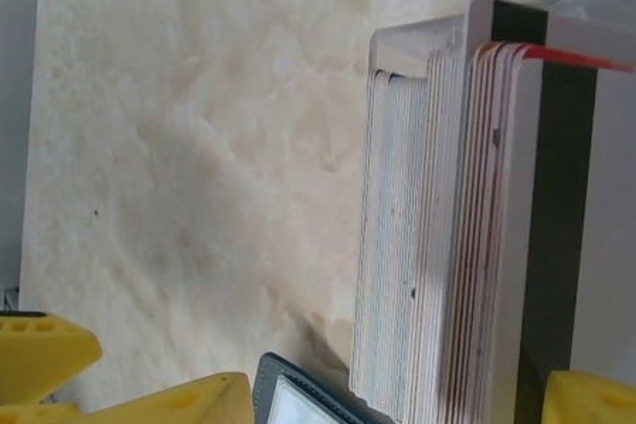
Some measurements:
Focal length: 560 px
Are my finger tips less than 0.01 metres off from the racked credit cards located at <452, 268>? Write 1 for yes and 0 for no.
0

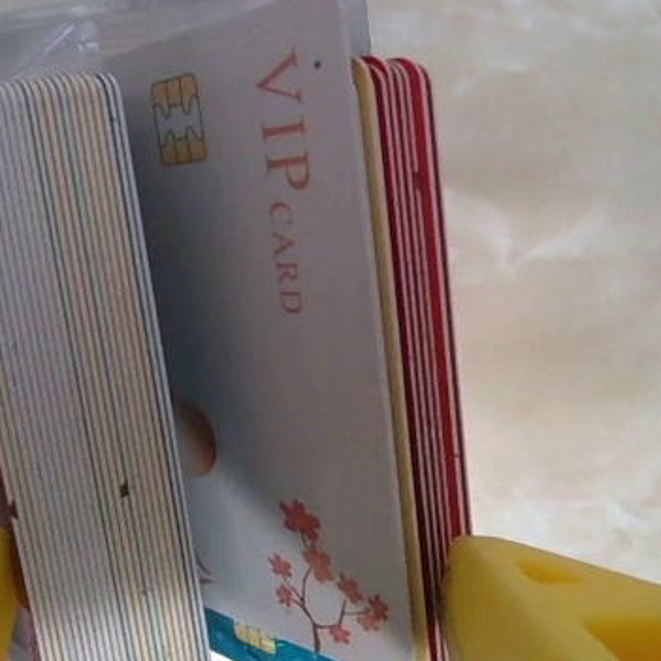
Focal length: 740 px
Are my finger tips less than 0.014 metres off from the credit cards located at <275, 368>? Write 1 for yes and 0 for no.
0

